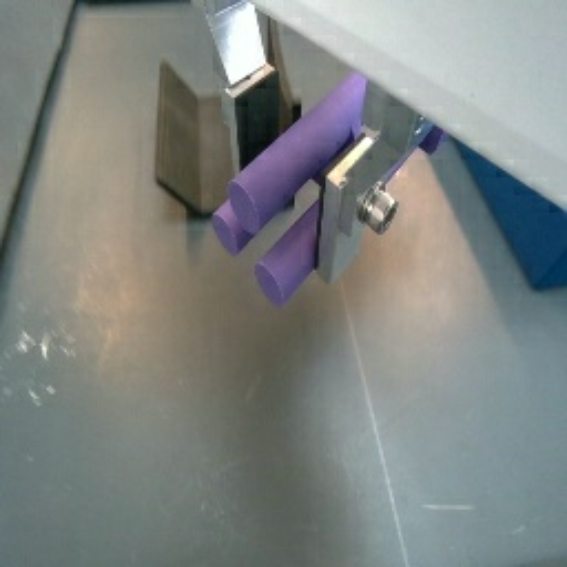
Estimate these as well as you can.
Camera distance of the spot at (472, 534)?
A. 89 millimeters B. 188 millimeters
B
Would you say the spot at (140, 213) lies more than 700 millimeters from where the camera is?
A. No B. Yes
A
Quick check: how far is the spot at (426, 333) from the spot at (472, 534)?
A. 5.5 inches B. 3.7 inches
B
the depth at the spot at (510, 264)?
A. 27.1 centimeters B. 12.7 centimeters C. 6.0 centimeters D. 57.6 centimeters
A
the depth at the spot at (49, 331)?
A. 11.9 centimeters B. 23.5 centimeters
B
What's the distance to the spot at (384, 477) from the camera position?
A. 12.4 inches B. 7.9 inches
B
